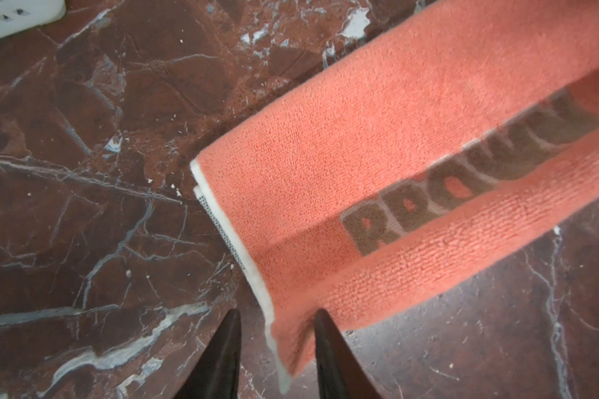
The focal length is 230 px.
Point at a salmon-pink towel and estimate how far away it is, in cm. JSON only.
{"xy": [435, 151], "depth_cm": 13.1}
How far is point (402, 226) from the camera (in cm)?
12.7
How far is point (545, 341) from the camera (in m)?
0.142
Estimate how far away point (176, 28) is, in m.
0.154
